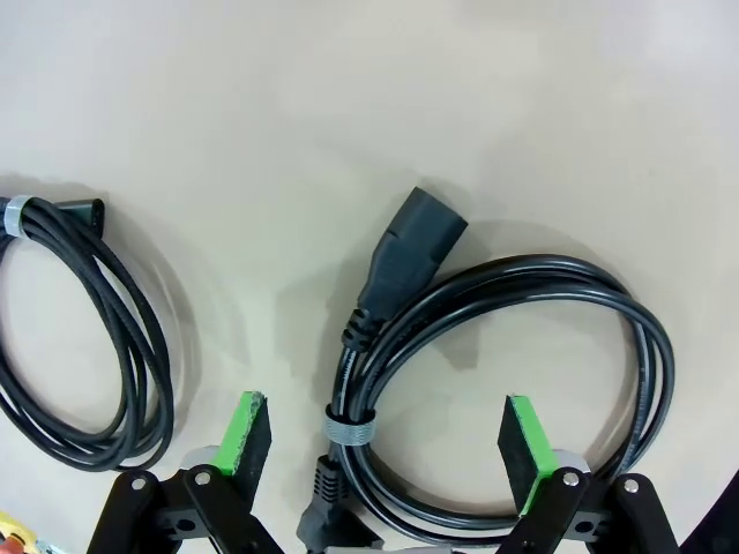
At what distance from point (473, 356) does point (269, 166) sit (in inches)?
4.29

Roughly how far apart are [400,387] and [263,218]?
3.43 inches

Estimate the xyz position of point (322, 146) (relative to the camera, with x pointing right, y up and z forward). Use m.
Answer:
(-0.018, 0.051, 0.144)

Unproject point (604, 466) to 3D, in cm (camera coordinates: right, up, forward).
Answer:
(12.0, -9.3, 17.9)

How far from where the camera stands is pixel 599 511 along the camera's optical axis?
0.088 meters

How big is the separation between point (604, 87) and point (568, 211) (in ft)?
0.176

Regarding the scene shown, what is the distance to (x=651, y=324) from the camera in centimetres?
14.2

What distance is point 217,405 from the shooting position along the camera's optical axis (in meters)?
0.176

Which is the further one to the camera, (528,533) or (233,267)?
(233,267)

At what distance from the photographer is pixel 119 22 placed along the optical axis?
0.129 m

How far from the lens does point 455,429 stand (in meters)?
0.175

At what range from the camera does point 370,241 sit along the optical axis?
6.03 inches

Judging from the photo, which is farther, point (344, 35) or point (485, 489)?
point (485, 489)

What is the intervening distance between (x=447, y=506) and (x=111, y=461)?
17.2 centimetres

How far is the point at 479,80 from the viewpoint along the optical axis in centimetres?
13.5

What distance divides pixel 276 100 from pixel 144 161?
6.0cm

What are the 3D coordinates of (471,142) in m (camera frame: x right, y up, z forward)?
(0.036, 0.052, 0.142)

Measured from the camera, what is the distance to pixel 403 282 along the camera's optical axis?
0.141 m

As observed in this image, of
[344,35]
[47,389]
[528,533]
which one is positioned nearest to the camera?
[528,533]

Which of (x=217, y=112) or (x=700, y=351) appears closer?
(x=217, y=112)

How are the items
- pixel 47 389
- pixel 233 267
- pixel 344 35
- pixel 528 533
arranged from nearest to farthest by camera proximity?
pixel 528 533 → pixel 344 35 → pixel 233 267 → pixel 47 389

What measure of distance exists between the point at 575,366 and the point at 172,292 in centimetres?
17.6

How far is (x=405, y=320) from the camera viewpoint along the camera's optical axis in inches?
5.69
